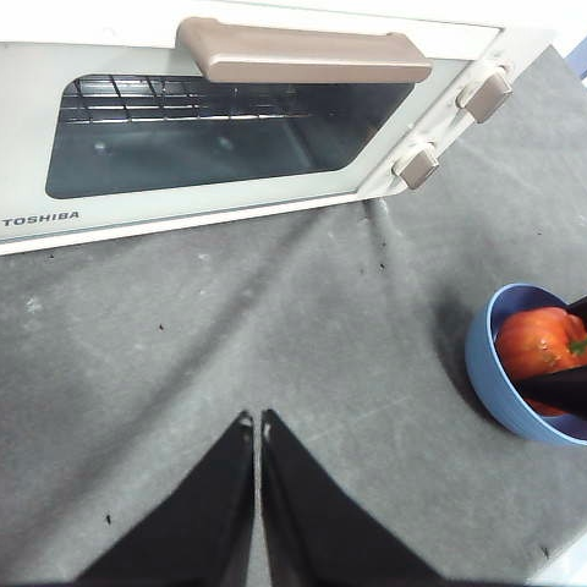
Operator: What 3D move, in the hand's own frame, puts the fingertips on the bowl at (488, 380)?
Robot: Right 0.173 m, down 0.137 m, forward 0.257 m
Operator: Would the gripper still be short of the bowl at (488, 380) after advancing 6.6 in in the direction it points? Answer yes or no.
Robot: Yes
